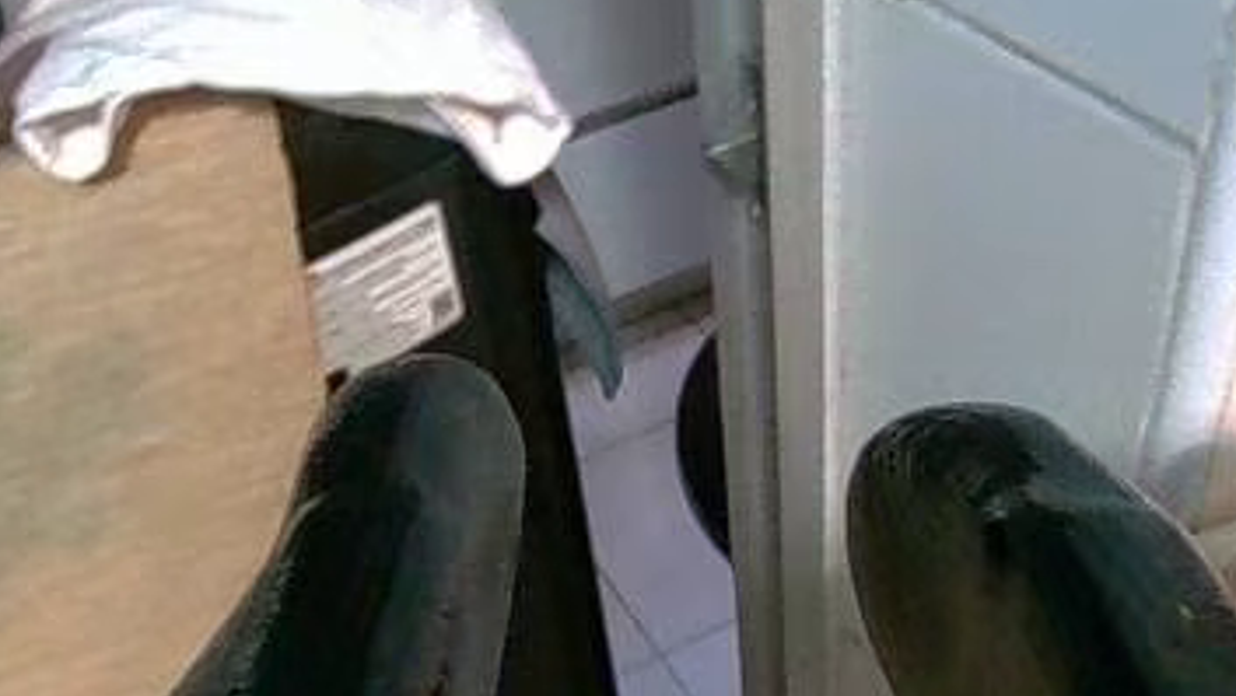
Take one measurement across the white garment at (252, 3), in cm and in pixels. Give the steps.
Actual size ≈ 13.3 cm
Endpoints: (9, 1), (492, 5)
Apparent size = √((492 − 9)² + (5 − 1)²) = 483 px
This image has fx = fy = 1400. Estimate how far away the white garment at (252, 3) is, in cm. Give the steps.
Distance from the camera = focal length × actual size ÷ apparent size = 1400 × 13.3 ÷ 483 = 38.6 cm
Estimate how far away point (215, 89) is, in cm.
37.7
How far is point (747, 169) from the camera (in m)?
0.399
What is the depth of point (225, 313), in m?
0.398
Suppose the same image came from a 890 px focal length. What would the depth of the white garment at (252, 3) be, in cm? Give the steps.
Distance from the camera = focal length × actual size ÷ apparent size = 890 × 13.3 ÷ 483 = 24.5 cm
